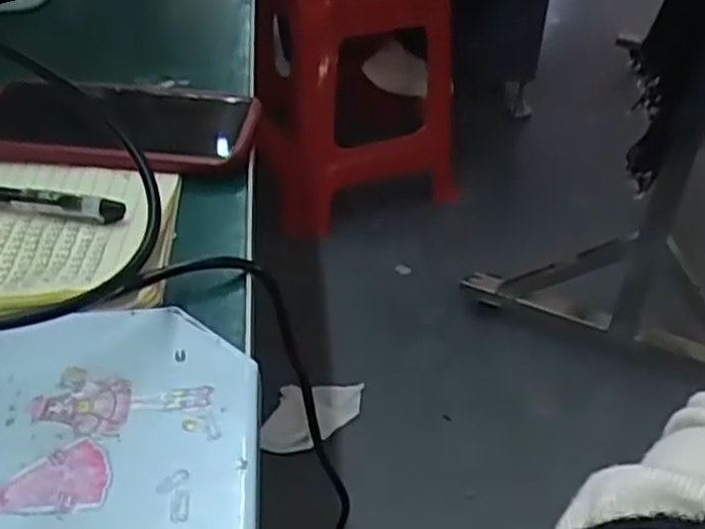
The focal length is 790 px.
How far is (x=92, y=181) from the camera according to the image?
444mm

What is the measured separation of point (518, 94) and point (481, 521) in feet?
3.20

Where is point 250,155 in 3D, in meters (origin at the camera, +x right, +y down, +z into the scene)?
(-0.060, -0.064, 0.463)

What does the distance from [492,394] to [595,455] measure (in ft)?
0.59

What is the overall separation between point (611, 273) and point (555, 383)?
20.0 centimetres

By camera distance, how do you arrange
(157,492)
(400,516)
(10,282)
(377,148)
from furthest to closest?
1. (377,148)
2. (400,516)
3. (10,282)
4. (157,492)

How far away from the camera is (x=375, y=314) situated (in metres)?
1.56

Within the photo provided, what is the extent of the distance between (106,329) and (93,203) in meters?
0.10

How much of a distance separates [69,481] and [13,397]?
0.05m

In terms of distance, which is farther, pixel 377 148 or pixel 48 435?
pixel 377 148

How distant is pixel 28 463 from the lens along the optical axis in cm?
27.5

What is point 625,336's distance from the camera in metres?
1.31

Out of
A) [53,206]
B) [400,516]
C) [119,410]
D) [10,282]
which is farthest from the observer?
[400,516]

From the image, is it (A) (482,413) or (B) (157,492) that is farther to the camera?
(A) (482,413)

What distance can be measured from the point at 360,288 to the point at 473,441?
16.18 inches

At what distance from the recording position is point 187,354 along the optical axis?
0.32 m

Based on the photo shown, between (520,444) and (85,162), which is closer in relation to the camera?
(85,162)

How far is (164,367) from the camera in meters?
0.31

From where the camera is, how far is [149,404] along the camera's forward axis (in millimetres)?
297

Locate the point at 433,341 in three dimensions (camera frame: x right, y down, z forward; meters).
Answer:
(0.137, 0.131, 1.350)

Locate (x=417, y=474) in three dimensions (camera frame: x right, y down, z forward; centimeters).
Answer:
(10.0, 32.7, 123.5)

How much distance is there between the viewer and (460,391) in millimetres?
1311

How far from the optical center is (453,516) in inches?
47.92
